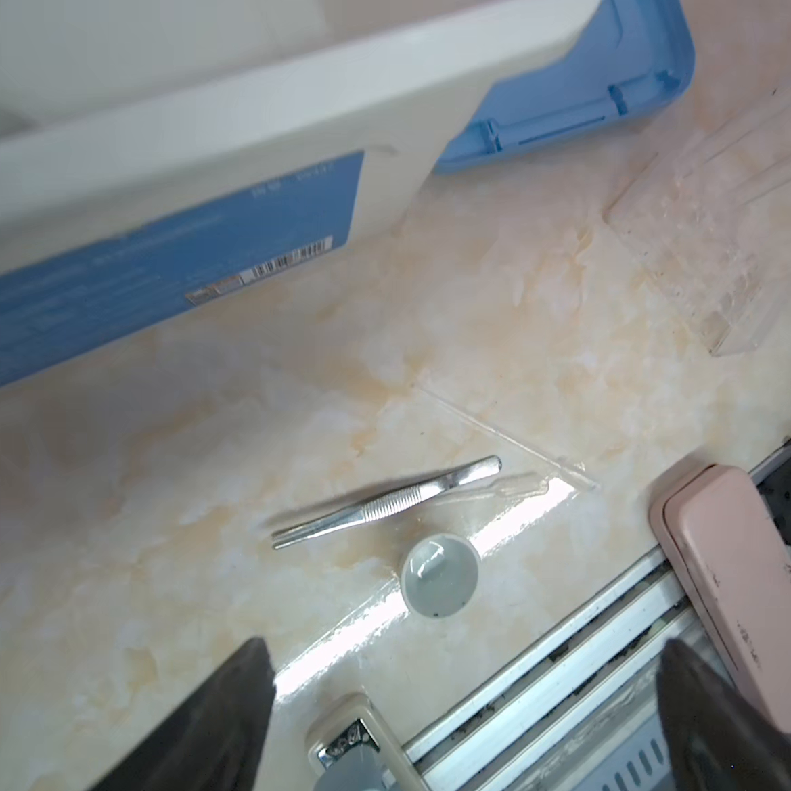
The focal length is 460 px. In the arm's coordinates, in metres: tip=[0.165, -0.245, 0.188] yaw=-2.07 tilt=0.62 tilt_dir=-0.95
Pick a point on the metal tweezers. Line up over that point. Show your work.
Metal tweezers: pixel (384, 505)
Where the gripper would land: (364, 524)
Gap right in the image ≈ 0.009 m
Gap up in the image ≈ 0.012 m
Image right, in the arm's axes = (cos(yaw), sin(yaw)) = (cos(-2.07), sin(-2.07)) = (-0.479, -0.878)
Image up, in the arm's axes = (-sin(yaw), cos(yaw)) = (0.878, -0.479)
Move = gap right × image right + gap up × image up = 0.009 × (-0.479, -0.878) + 0.012 × (0.878, -0.479) = (0.006, -0.014) m
Target = tip + move = (0.165, -0.245) + (0.006, -0.014) = (0.171, -0.259) m
Distance to move = √(0.006² + (-0.014)²) = 0.015 m
Lined up before the move (within 0.02 m)? 0.015 < 0.02, so yes
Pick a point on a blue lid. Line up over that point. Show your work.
Blue lid: pixel (623, 74)
Where the gripper would land: (364, 524)
Gap right in the image ≈ 0.178 m
Gap up in the image ≈ 0.290 m
Image right, in the arm's axes = (cos(yaw), sin(yaw)) = (cos(-2.07), sin(-2.07)) = (-0.479, -0.878)
Image up, in the arm's axes = (-sin(yaw), cos(yaw)) = (0.878, -0.479)
Move = gap right × image right + gap up × image up = 0.178 × (-0.479, -0.878) + 0.290 × (0.878, -0.479) = (0.169, -0.295) m
Target = tip + move = (0.165, -0.245) + (0.169, -0.295) = (0.334, -0.540) m
Distance to move = √(0.169² + (-0.295)²) = 0.340 m
Lined up before the move (within 0.02 m)? 0.340 ≥ 0.02, so no
